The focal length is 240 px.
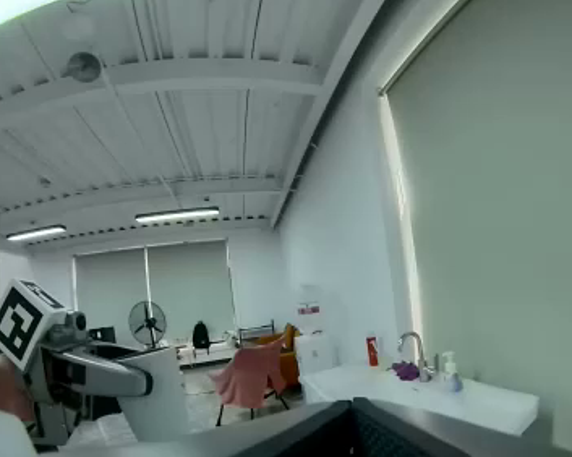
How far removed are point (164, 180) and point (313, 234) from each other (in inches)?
80.46

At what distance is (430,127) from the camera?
44.64 inches

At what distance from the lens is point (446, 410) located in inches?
22.80

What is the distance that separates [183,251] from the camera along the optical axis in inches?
213.67

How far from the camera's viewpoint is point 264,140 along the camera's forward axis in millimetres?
2872

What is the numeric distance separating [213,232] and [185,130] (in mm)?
3169

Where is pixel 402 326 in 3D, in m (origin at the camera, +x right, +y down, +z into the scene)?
(0.639, 0.541, 1.180)

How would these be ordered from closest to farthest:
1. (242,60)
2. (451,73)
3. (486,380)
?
(486,380), (451,73), (242,60)

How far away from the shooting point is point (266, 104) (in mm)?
2285

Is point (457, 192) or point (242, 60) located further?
point (242, 60)

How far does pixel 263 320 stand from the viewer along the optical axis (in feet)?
16.713

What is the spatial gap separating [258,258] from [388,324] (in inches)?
173.43

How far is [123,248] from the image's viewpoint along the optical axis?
513.5cm

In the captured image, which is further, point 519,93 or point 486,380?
point 486,380

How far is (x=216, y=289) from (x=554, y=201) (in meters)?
5.593

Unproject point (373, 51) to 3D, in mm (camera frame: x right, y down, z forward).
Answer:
(478, -1146, 1366)

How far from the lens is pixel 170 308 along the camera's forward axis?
5058mm

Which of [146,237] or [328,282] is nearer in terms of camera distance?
[328,282]

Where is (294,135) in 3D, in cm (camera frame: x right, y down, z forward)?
(6.6, -106.2, 281.9)

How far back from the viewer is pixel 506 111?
0.686 meters

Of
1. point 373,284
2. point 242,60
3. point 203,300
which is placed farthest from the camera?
point 203,300

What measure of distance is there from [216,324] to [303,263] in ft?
9.528

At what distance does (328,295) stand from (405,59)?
196.8 centimetres
